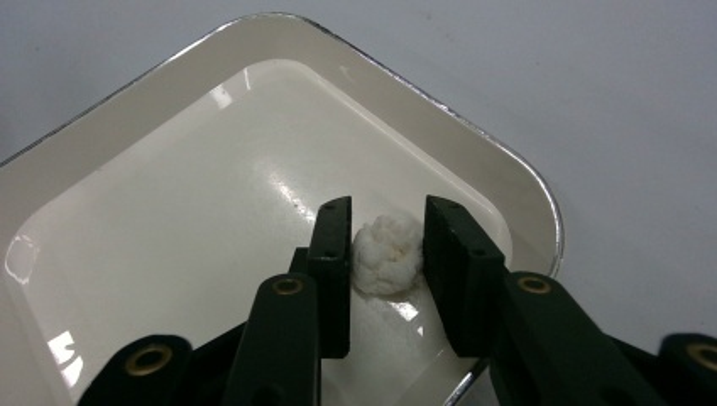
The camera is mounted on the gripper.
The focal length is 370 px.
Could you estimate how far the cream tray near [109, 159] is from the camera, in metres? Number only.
0.143
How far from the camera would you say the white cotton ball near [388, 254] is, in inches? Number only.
3.4
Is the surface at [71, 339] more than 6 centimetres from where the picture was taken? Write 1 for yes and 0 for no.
1
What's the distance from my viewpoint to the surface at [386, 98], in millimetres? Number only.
132
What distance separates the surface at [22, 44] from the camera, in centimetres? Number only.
18.8
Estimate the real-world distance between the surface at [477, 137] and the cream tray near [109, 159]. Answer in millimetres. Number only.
137
